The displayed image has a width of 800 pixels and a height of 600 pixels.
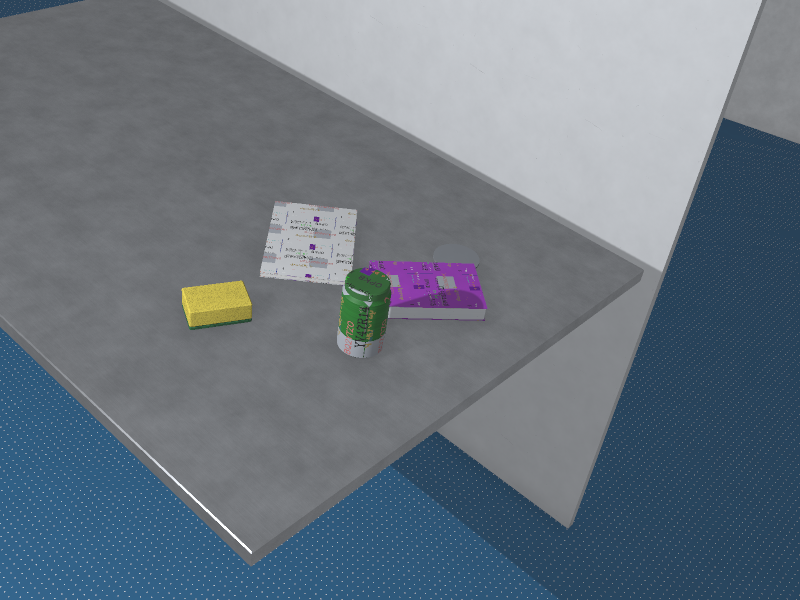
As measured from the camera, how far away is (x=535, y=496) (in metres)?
2.343

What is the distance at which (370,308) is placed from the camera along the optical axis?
1.402 metres

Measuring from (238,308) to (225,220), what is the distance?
0.976 ft

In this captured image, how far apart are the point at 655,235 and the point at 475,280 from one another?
41.1 cm

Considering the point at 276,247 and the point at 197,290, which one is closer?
the point at 197,290

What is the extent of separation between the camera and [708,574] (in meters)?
2.250

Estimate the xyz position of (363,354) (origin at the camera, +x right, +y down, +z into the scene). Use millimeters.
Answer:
(-57, 85, 1458)

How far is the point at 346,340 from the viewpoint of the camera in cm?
145.0

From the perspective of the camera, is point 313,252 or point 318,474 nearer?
point 318,474

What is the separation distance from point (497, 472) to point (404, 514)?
0.282 meters

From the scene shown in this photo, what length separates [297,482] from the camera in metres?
1.259

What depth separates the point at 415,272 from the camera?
1.622 m

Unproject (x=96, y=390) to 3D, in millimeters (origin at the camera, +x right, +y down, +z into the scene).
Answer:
(-436, 130, 1346)

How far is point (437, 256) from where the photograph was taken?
5.600 feet

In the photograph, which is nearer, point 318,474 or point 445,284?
point 318,474

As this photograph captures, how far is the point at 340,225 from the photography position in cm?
173.8

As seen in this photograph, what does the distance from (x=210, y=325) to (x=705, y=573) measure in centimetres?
142.9
